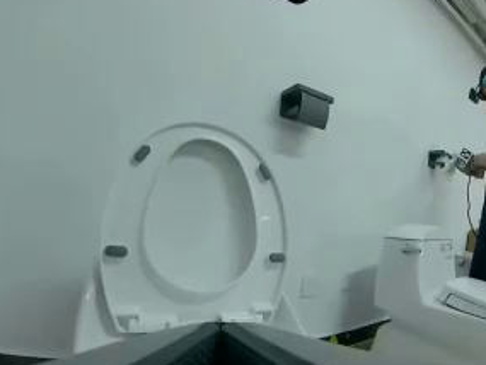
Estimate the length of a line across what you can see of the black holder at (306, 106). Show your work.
Real size ~ 16.3 cm
Edge pixels: (282, 98), (328, 111)
Size in the image = sqrt((328 - 282)**2 + (111 - 98)**2) = 48 px
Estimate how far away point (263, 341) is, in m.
0.089
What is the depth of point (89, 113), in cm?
65.1
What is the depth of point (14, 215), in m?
0.589
